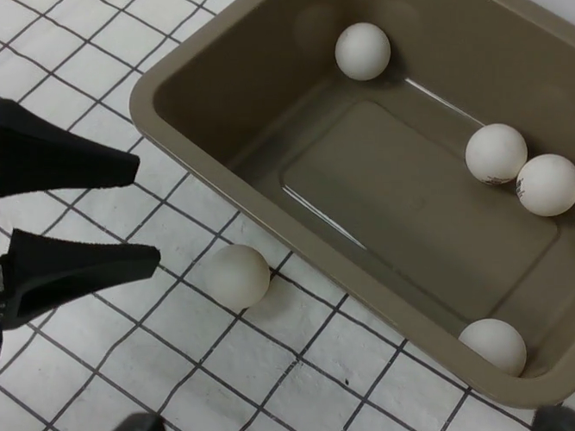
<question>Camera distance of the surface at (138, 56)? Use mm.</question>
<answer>Roughly 604 mm</answer>
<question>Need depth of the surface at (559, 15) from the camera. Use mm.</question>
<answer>Roughly 504 mm</answer>
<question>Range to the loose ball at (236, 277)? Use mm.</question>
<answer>Roughly 474 mm</answer>
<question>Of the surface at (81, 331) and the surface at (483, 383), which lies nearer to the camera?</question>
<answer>The surface at (483, 383)</answer>
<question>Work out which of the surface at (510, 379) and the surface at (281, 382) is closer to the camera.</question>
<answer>The surface at (510, 379)</answer>
